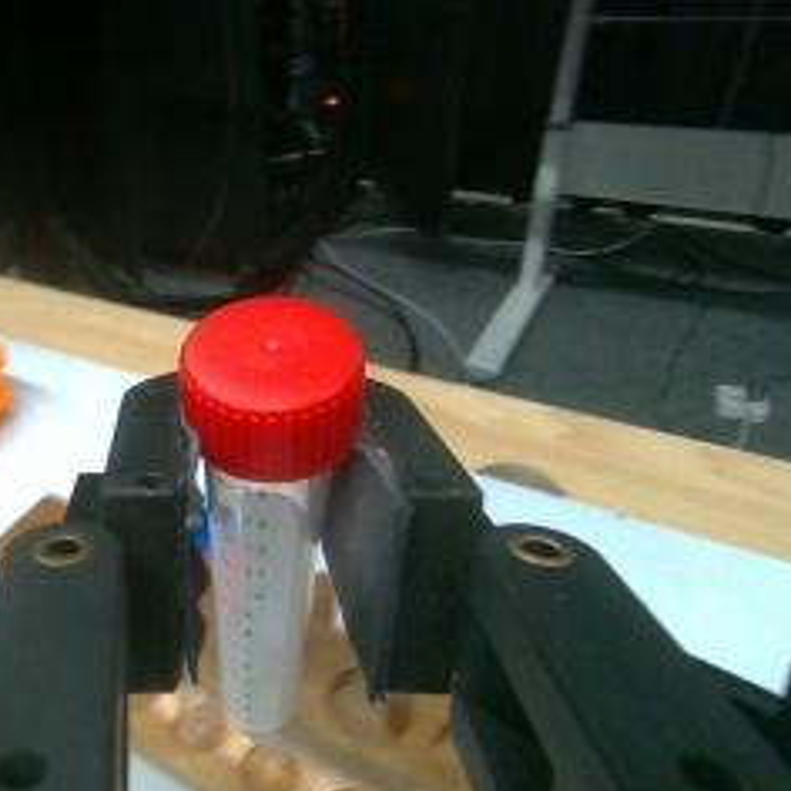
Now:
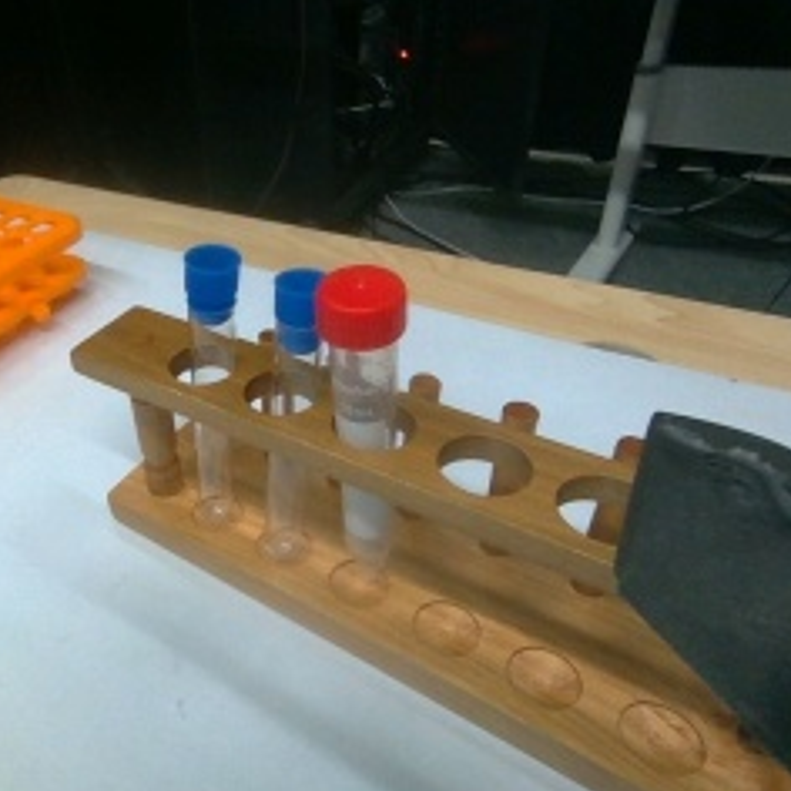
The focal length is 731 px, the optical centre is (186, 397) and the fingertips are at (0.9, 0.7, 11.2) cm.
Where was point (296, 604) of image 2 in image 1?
out of view
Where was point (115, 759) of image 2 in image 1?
out of view
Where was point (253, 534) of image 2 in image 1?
[167, 716]
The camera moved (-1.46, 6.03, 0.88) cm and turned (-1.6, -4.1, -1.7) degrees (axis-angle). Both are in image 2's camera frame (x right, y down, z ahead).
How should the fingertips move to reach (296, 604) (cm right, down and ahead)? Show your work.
Same point in image 1: out of view, so can't triangulate
Depth by eye ≈ 24.5 cm
Right of the camera = (x - centre x) * depth / focal length = (296 - 186) * 24.5 / 731 = 3.7 cm
Down from the camera = (y - centre y) * depth / focal length = (604 - 397) * 24.5 / 731 = 6.9 cm
From the fingertips = (right, down, depth) - fingertips = (3.7, 6.9, 24.5) - (0.9, 0.7, 11.2) = (2.8, 6.2, 13.3) cm
Would closing now pinch that exact spot? no
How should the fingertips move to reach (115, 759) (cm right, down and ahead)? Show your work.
Same point in image 1: out of view, so can't triangulate
Depth by eye ≈ 22.2 cm
Right of the camera = (x - centre x) * depth / focal length = (115 - 186) * 22.2 / 731 = -2.2 cm
Down from the camera = (y - centre y) * depth / focal length = (759 - 397) * 22.2 / 731 = 11.0 cm
From the fingertips = (right, down, depth) - fingertips = (-2.2, 11.0, 22.2) - (0.9, 0.7, 11.2) = (-3.1, 10.3, 11.0) cm
Would closing now pinch that exact spot? no
